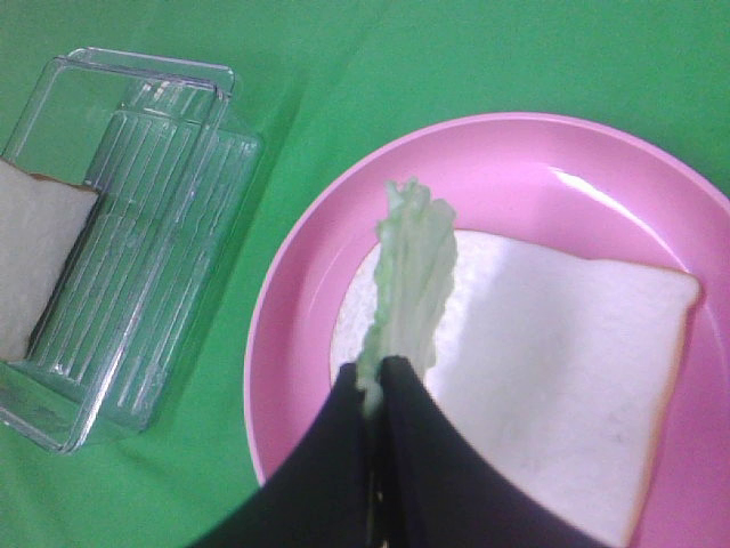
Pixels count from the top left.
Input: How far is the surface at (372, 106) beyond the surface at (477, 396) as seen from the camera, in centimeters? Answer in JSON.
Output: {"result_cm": 9.1}
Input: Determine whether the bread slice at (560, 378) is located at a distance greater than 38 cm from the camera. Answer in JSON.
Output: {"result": false}
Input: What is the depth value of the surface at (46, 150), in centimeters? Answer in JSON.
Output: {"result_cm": 34.9}
